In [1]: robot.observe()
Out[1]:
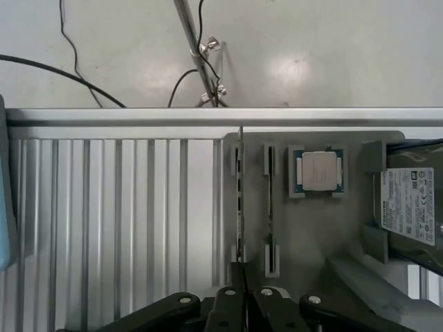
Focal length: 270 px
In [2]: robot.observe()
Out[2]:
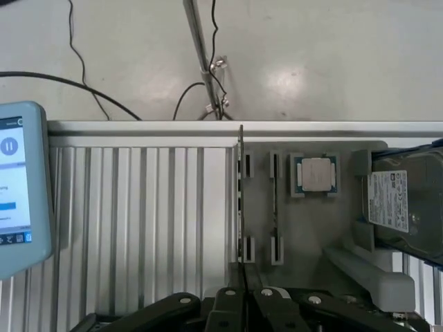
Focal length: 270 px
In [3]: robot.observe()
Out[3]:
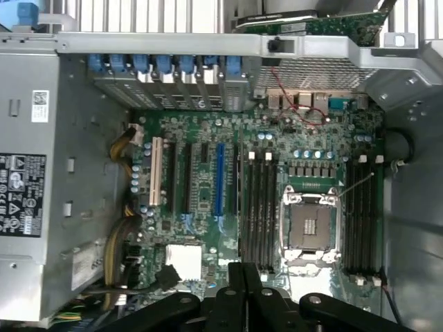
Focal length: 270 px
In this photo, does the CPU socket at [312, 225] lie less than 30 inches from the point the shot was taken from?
Yep
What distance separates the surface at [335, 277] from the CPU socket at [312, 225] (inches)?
2.8
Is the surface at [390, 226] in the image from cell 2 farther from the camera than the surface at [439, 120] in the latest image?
Yep
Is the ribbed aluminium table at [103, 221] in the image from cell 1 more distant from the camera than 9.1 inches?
Yep
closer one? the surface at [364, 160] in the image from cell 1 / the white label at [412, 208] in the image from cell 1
white label at [412, 208] in the image from cell 1
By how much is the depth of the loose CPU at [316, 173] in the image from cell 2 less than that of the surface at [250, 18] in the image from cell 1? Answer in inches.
33.3
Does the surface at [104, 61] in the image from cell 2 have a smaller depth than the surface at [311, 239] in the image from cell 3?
Nope
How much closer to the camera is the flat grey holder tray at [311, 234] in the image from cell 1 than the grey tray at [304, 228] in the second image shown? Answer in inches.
2.1
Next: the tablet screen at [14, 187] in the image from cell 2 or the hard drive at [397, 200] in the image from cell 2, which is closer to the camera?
hard drive
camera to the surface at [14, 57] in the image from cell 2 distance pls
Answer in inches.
50.9
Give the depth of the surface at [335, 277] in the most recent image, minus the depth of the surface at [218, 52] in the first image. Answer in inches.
-33.6
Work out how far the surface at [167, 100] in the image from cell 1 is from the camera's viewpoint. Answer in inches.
46.9
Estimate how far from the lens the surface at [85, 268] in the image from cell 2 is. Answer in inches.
14.8
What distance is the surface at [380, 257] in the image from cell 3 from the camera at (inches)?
13.4
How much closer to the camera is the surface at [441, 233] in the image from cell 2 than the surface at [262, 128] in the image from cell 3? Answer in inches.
5.1
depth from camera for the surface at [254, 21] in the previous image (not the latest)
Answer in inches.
50.3
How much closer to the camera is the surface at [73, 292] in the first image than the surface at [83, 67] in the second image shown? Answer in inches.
37.5
